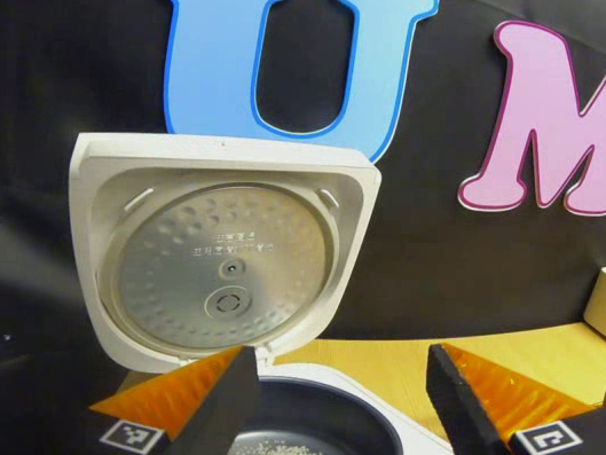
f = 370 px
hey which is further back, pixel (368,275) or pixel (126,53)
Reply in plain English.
Between pixel (368,275) and pixel (126,53), the one lying at greater depth is pixel (368,275).
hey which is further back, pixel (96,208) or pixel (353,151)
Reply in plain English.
Between pixel (96,208) and pixel (353,151), the one lying at greater depth is pixel (353,151).
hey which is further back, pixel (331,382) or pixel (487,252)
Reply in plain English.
Between pixel (331,382) and pixel (487,252), the one lying at greater depth is pixel (487,252).
